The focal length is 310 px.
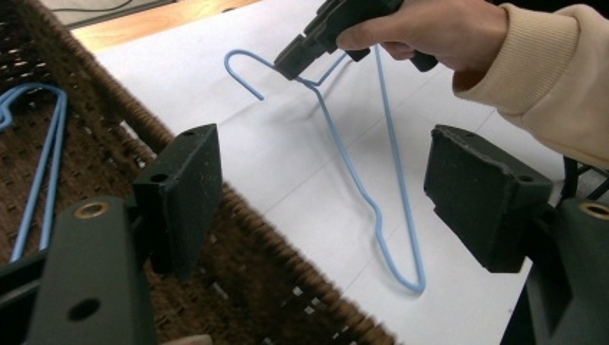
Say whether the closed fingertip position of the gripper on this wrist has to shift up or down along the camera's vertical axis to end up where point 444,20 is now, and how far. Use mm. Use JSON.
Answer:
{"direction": "up", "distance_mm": 114}

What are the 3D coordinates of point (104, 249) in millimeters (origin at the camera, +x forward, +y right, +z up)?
(61, -39, -15)

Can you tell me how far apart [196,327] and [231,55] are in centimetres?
32.6

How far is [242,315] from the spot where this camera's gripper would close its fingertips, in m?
0.16

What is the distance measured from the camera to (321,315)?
5.11 inches

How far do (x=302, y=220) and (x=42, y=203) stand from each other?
206 millimetres

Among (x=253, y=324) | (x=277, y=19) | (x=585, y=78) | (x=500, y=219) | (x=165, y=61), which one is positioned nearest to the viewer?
(x=500, y=219)

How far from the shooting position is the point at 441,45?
254mm

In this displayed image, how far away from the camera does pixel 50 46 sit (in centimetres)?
23.4

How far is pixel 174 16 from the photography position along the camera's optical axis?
0.48 meters

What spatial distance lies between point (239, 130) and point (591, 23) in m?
0.31

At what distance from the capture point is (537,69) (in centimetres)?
25.6

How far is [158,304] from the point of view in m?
0.21

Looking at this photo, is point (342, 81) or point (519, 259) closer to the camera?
point (519, 259)

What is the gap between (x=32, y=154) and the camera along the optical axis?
0.876 feet

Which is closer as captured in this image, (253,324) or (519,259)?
(519,259)

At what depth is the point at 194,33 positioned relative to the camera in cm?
42.4

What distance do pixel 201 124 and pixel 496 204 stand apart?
0.974ft

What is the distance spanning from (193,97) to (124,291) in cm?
32.8

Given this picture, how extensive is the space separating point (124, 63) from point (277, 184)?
24.5 centimetres

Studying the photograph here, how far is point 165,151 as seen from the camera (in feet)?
0.29

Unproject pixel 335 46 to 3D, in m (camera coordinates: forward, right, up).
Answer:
(0.269, 0.027, 0.109)

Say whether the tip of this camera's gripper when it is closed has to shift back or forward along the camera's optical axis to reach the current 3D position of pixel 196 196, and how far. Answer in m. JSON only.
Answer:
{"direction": "back", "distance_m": 0.019}

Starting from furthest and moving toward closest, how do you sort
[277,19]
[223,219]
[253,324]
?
[277,19], [253,324], [223,219]

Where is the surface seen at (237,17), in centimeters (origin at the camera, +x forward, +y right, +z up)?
(46.7, -10.1, 23.3)

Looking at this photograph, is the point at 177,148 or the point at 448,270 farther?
the point at 448,270

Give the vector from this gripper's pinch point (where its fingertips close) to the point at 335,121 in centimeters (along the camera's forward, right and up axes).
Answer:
(25.1, 3.1, 5.4)
